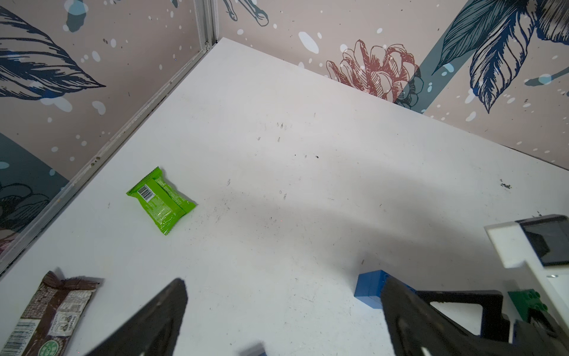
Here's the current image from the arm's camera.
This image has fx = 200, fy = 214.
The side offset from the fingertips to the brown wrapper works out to 24 centimetres to the left.
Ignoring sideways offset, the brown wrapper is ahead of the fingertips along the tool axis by 6 centimetres.
